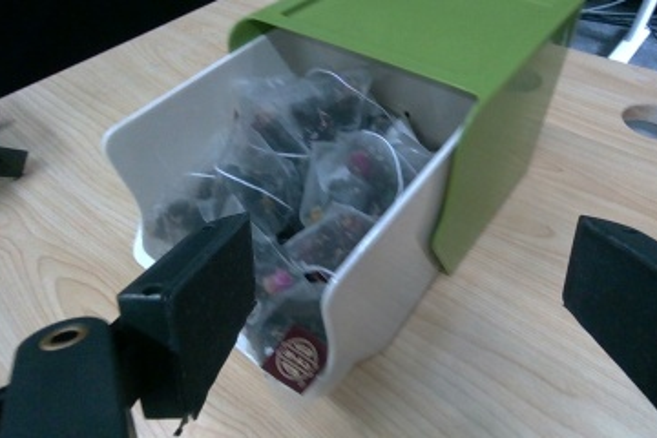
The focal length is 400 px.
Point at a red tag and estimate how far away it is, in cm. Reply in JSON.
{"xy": [296, 360], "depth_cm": 14.8}
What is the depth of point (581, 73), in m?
0.39
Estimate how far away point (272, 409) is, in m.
0.20
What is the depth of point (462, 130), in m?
0.15
